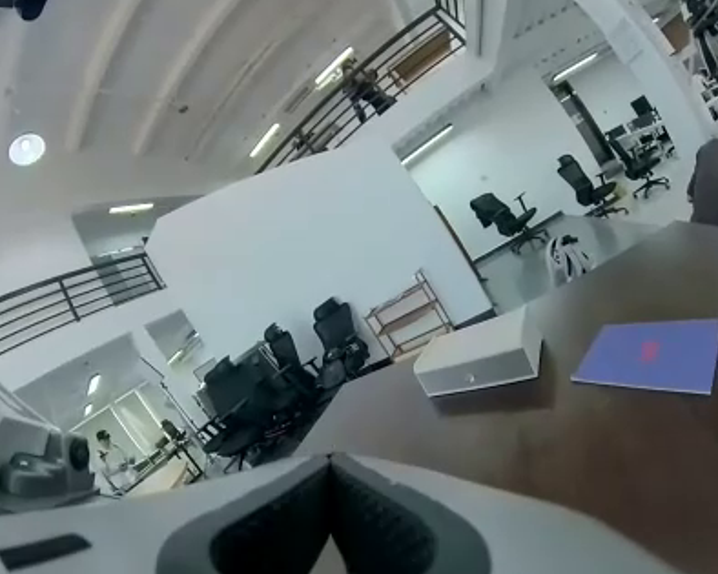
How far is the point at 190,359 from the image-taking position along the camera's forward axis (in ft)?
24.059

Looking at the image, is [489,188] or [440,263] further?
[489,188]

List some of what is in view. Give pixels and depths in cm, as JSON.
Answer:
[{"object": "white box", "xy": [480, 356], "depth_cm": 48.9}]

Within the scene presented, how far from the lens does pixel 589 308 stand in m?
0.507

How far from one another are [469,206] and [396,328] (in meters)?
3.183

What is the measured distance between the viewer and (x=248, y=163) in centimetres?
771.6

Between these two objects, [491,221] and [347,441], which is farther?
[491,221]

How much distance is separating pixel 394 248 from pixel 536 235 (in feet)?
8.614

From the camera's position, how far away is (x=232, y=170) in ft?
24.792

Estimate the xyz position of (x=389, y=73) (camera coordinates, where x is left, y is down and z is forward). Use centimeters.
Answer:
(-51.4, -330.5, 381.0)

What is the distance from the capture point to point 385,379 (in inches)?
33.66

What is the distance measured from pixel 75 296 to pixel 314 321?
3.724 m

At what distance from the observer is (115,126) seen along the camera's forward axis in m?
4.096

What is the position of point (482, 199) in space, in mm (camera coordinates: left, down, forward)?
(-2048, -1481, 4431)

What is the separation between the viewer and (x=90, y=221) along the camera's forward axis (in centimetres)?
457.4

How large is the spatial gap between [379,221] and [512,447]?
2617mm

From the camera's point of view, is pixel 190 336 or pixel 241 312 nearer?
pixel 241 312

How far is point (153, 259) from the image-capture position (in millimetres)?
4121
